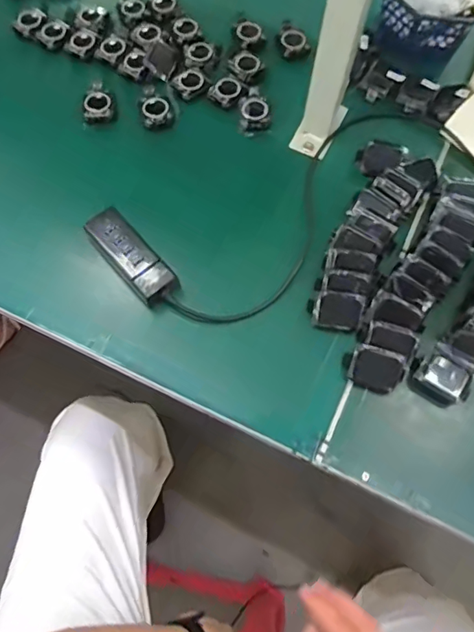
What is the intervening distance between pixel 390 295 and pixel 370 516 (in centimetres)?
74.1

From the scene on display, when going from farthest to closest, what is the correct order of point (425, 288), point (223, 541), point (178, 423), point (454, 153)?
point (178, 423)
point (223, 541)
point (454, 153)
point (425, 288)

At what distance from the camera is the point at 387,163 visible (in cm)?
50.5

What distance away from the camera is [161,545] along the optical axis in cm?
104.4

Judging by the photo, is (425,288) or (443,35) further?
(443,35)

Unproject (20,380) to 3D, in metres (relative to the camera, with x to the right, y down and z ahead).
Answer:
(-0.570, 0.170, 1.272)

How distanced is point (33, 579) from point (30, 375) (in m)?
0.81

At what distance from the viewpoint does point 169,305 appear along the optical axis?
1.562 ft

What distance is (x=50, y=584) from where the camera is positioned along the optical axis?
1.821 feet

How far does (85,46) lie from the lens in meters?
0.58

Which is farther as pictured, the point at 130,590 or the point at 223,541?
the point at 223,541

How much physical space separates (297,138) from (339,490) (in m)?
0.80

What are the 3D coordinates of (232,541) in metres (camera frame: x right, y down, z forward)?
(-0.010, 0.473, 1.014)

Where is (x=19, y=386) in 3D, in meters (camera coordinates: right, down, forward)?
(-0.575, 0.187, 1.275)

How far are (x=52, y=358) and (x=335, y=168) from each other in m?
1.04

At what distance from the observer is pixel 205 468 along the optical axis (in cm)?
106.2

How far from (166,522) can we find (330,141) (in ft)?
2.83

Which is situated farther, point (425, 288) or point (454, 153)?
point (454, 153)

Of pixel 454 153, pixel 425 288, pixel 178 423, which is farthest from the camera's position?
pixel 178 423

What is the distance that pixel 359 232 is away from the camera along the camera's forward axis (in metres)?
0.47

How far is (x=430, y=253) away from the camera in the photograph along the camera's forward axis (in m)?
0.46

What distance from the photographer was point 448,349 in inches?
17.09

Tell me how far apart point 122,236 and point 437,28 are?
0.42 meters
